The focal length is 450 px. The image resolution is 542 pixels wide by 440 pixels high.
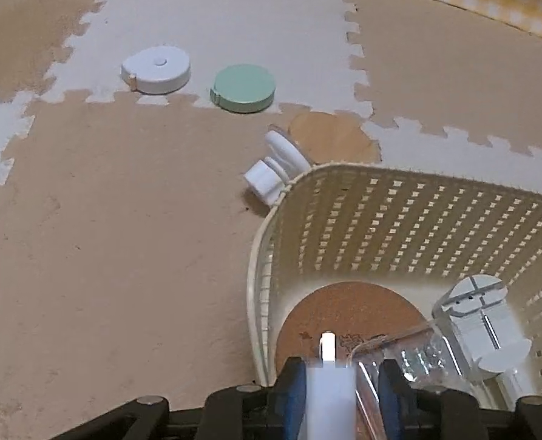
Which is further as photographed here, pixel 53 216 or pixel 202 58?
pixel 202 58

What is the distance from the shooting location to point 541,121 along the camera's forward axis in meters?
0.421

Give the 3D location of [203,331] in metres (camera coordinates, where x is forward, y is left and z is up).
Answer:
(0.254, 0.040, -0.063)

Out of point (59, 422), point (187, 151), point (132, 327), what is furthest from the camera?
point (187, 151)

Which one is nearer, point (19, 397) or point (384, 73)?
point (19, 397)

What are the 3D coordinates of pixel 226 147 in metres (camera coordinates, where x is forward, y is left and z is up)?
(0.336, 0.034, 0.054)

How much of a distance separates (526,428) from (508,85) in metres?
0.475

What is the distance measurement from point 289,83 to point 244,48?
0.065m

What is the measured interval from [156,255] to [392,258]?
14.4cm

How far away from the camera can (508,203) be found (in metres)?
0.220

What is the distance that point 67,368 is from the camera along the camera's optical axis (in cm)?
23.1

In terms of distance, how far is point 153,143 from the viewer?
331 mm

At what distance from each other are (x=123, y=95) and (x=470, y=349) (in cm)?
32.4

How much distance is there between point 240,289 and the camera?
10.69 inches

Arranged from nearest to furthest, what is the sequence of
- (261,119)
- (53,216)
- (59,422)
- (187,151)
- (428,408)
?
(428,408), (59,422), (53,216), (187,151), (261,119)

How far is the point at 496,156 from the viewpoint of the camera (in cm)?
37.3

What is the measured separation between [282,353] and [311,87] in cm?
24.4

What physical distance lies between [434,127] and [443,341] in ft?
0.687

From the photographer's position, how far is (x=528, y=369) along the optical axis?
0.250m

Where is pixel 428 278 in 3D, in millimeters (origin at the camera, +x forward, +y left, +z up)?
(270, -98, -36)

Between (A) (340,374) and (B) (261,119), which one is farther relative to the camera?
(B) (261,119)

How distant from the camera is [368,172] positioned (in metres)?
0.207

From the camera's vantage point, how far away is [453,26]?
1.671 feet
